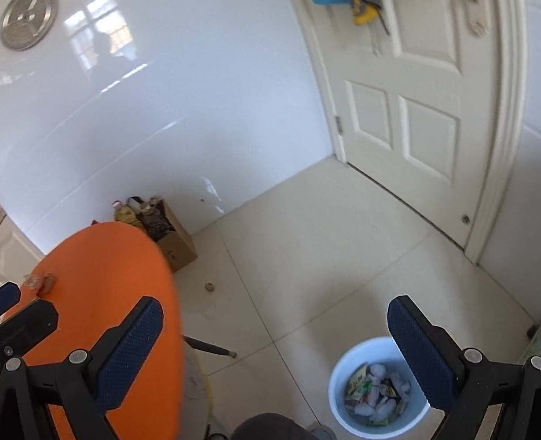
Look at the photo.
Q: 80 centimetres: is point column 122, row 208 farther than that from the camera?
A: yes
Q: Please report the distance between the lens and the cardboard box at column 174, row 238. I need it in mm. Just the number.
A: 1216
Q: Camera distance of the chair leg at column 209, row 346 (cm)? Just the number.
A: 77.6
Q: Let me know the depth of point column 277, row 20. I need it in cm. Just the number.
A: 103.4
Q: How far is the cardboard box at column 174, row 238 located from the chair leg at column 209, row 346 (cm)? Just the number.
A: 59.8
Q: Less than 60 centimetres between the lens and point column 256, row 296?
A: no
